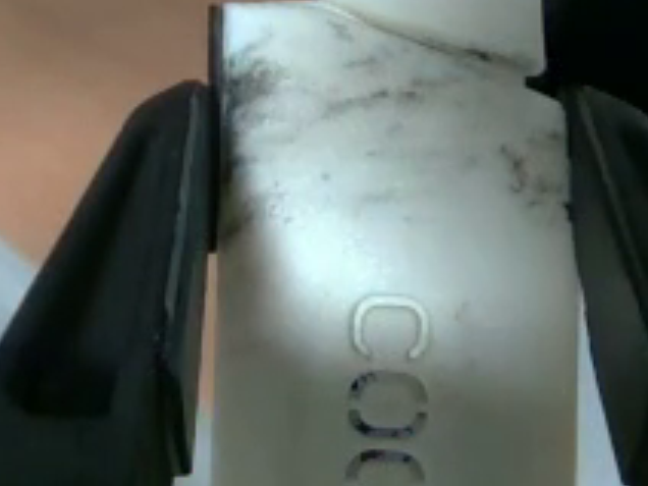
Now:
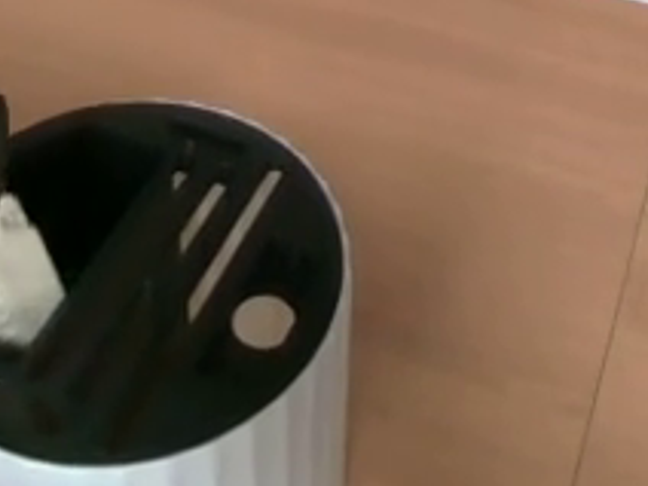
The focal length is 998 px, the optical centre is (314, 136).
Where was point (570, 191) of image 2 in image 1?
out of view
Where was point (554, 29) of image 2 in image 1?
out of view
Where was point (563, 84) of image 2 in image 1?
out of view
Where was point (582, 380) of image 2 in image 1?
out of view
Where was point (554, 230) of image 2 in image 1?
out of view
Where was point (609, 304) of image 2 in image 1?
out of view
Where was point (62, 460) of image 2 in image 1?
out of view
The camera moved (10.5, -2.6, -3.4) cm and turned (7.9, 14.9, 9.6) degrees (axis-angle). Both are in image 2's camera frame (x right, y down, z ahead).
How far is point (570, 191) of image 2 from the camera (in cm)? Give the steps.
In image 1: out of view, so can't triangulate
Estimated depth ≈ 59.5 cm
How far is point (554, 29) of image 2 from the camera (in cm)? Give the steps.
In image 1: out of view, so can't triangulate
Estimated depth ≈ 69.7 cm
